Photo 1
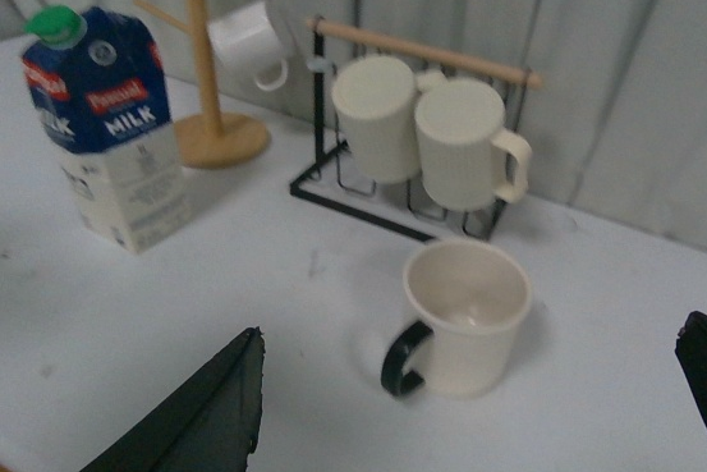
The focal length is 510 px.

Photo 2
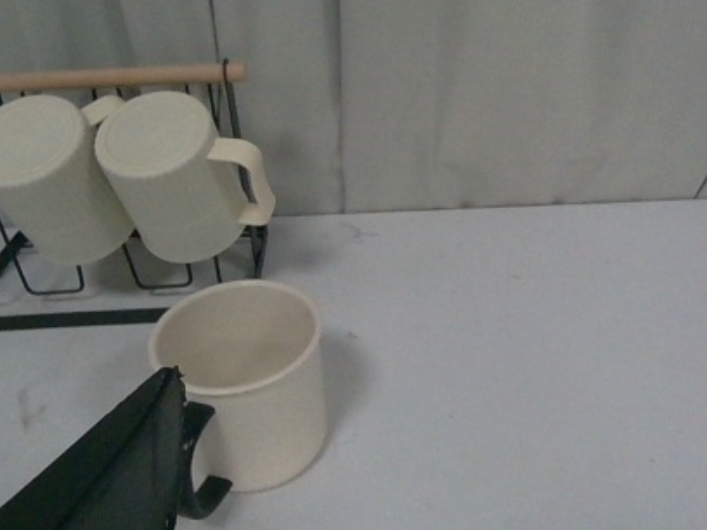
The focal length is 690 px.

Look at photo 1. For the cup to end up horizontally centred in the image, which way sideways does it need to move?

left

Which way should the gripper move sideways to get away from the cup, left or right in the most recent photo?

right

